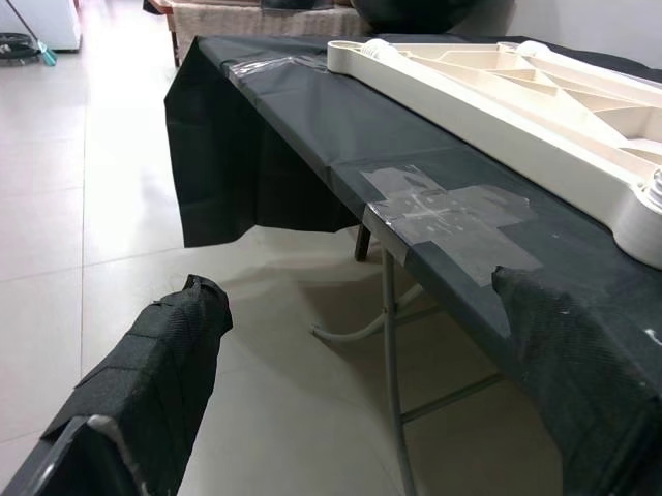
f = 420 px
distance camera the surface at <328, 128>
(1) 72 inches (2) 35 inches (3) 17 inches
(3)

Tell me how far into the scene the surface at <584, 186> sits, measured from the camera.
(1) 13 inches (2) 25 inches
(1)

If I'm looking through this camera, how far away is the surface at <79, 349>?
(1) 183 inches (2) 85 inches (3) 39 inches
(3)

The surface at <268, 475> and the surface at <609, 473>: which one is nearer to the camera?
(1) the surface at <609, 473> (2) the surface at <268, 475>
(1)

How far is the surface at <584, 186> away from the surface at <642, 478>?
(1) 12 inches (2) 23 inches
(1)

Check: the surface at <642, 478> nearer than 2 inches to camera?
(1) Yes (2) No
(2)

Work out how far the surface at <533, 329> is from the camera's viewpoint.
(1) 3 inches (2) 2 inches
(1)

